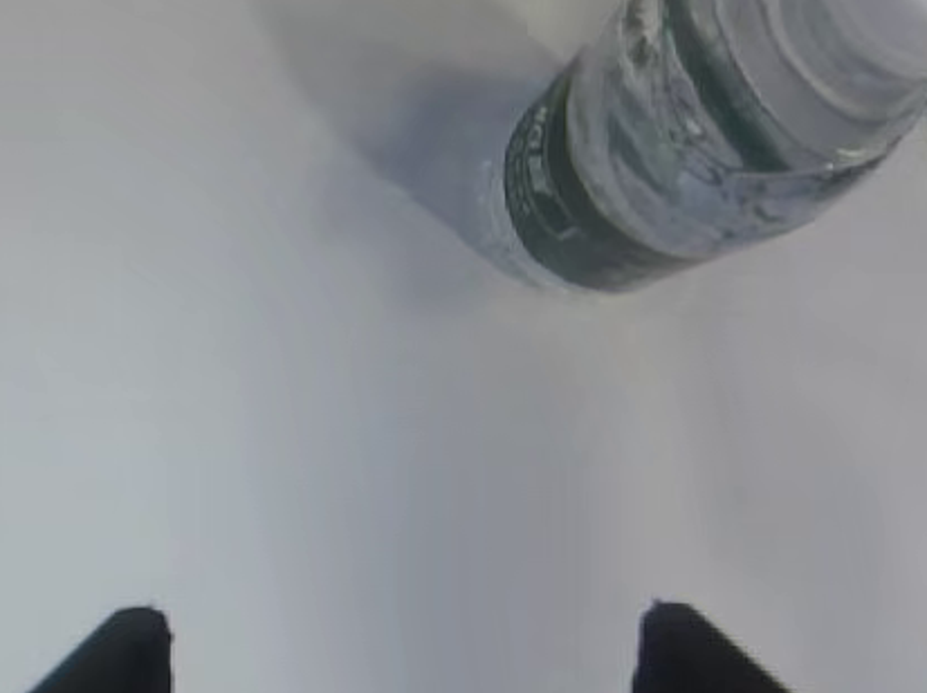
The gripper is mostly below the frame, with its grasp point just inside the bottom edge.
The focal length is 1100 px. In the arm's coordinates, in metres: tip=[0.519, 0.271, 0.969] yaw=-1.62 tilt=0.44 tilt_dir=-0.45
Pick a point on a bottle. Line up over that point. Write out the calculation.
Bottle: at (721, 95)
Where the gripper would land: (276, 533)
Offset right in the picture ≈ 0.067 m
Offset up in the picture ≈ 0.086 m
Picture right, in the arm's axes = (cos(yaw), sin(yaw)) = (cos(-1.62), sin(-1.62)) = (-0.049, -0.999)
Picture up, in the arm's axes = (-sin(yaw), cos(yaw)) = (0.999, -0.049)
Move = offset right * picture right + offset up * picture up = 0.067 * (-0.049, -0.999) + 0.086 * (0.999, -0.049) = (0.083, -0.071) m
New position = tip + move = (0.519, 0.271) + (0.083, -0.071) = (0.602, 0.200) m
Distance to move = sqrt(0.083^2 + (-0.071)^2) = 0.109 m
Lined up already (within 0.02 m)? 0.109 >= 0.02, so no
